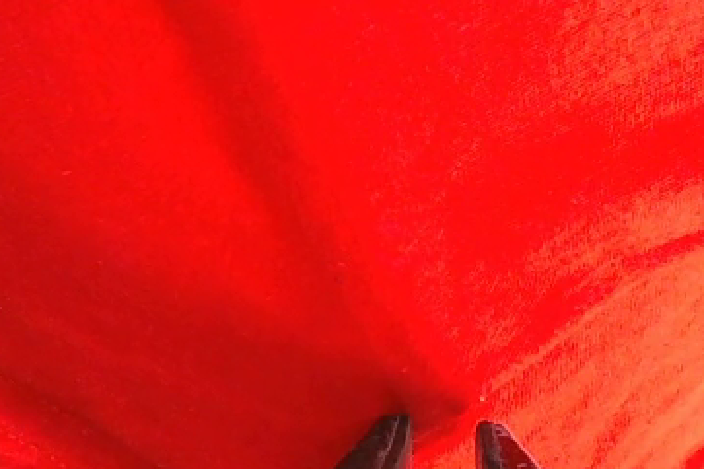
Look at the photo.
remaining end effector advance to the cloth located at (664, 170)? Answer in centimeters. 2.3cm.
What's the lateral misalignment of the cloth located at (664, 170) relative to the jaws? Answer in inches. Just about 1.5in to the right.
